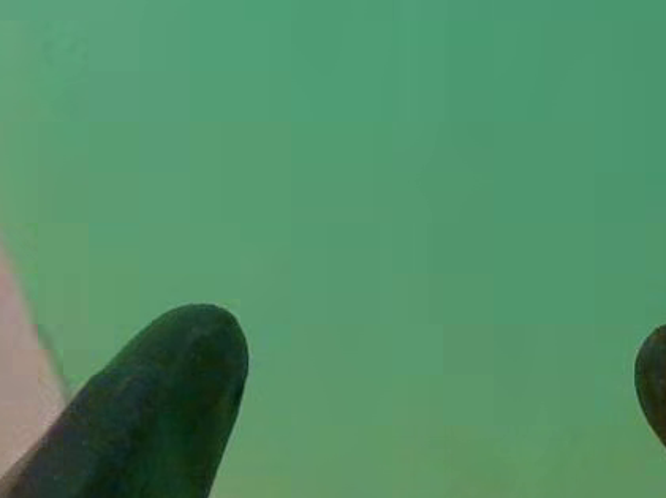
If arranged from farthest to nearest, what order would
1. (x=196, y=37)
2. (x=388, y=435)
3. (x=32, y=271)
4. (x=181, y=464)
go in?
1. (x=32, y=271)
2. (x=388, y=435)
3. (x=196, y=37)
4. (x=181, y=464)

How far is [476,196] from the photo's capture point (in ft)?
0.564

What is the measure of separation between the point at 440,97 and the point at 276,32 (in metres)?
0.047

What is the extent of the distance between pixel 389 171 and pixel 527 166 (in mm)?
38

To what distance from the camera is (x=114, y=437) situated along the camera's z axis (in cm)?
6.5

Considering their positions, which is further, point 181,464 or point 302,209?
point 302,209

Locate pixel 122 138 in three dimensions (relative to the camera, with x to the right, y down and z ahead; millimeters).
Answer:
(-66, -35, 212)

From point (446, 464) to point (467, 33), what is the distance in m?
0.146

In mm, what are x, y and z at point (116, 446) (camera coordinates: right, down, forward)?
(-21, 19, 64)

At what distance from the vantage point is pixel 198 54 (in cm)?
18.7

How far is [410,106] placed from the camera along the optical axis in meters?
0.168

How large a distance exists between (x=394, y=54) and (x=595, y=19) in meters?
0.048

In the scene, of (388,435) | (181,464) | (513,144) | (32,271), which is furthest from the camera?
(32,271)

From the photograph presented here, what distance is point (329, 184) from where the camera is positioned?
0.189 metres

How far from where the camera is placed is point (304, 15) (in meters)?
0.169

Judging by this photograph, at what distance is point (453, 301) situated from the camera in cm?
19.0

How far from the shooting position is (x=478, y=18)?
15.1 centimetres

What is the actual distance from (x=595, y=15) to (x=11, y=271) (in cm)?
23.8

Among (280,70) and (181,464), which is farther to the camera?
(280,70)

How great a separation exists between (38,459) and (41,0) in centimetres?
17.4

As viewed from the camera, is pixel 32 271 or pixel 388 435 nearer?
pixel 388 435

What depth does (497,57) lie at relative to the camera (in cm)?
15.4

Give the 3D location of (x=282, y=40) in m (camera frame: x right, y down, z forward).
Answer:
(-0.013, -0.055, 0.175)
